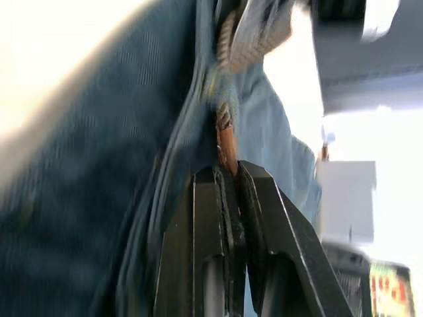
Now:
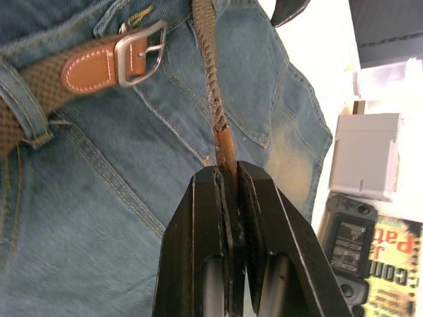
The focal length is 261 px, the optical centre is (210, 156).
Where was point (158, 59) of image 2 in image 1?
hidden
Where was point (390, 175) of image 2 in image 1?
[376, 222]
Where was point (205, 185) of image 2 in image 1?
on the gripper
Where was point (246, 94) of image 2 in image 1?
hidden
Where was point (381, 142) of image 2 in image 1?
[363, 188]
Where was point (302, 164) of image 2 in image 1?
hidden
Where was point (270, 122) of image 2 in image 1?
hidden
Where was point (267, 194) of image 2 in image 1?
on the gripper
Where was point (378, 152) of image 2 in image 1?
[361, 199]
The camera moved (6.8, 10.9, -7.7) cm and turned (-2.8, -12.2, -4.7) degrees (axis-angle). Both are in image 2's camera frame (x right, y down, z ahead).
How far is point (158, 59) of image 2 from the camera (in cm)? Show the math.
Match in image 1: hidden, so can't triangulate
Depth by eye: about 20.7 cm
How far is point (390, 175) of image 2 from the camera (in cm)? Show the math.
Match in image 1: (376, 222)
Lens distortion: small
Without the rotation = (376, 222) rotated by (2.8, 12.2, 4.7) degrees = (457, 237)
Shift in x = 457 - 390 = 67 px
Pixels from centre = 457 - 210 = 247 px
Depth = (focal length * move right - pixels from centre * move ahead) / shift = (261 * 6.8 - 247 * (-7.7)) / 67 = (1774.8 - (-1901.9)) / 67 = 3676.7 / 67 = 54.9 cm
